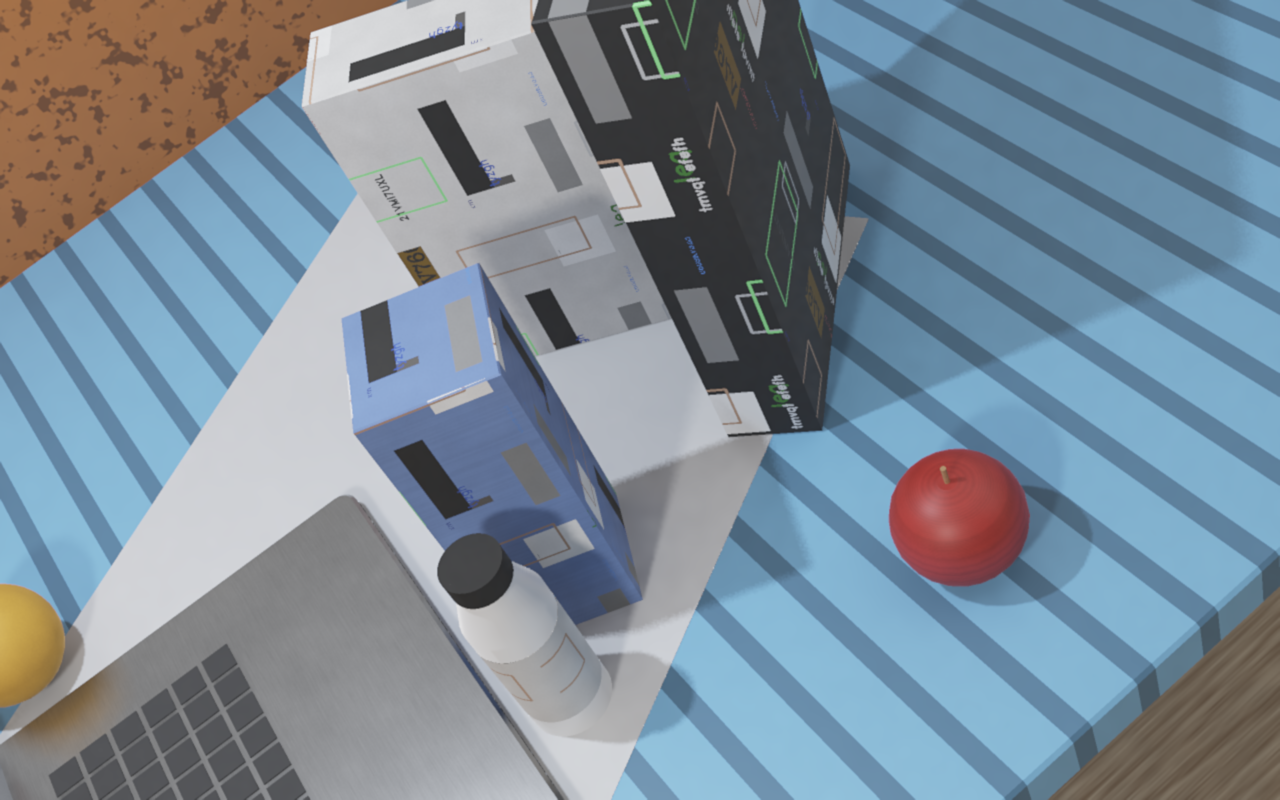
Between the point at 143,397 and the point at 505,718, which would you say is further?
the point at 143,397

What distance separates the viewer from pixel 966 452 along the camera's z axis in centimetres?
70.2

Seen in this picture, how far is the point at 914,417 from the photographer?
2.586ft

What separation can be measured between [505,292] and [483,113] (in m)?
0.125

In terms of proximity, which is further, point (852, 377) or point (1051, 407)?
point (852, 377)

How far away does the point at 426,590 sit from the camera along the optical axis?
0.822 meters

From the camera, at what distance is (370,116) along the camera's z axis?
0.763 meters

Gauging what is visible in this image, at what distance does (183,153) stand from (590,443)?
475 millimetres

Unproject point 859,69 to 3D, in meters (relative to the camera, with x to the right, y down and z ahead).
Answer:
(0.135, -0.203, 0.963)

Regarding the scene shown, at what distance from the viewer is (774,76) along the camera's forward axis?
764 mm

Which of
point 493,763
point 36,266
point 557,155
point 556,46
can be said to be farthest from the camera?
point 36,266

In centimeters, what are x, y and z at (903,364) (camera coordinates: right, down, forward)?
(13.6, -1.8, 81.1)

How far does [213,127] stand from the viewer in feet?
3.773

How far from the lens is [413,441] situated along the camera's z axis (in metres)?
0.658

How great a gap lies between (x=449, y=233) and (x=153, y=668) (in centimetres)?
28.0

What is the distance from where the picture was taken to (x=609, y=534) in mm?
750

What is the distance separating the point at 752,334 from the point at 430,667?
0.229 metres

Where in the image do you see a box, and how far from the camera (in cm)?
[479,163], 79.0 cm
